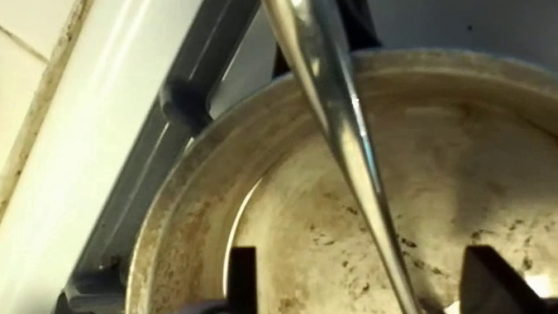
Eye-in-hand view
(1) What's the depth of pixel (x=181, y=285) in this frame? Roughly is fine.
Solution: 18 centimetres from the camera.
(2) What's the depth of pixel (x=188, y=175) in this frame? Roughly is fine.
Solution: 16 centimetres from the camera.
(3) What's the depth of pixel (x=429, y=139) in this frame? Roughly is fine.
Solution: 19 centimetres from the camera.
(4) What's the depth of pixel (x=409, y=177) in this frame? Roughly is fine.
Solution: 20 centimetres from the camera.
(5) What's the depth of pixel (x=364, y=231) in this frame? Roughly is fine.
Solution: 21 centimetres from the camera.
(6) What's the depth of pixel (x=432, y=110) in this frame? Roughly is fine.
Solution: 19 centimetres from the camera.
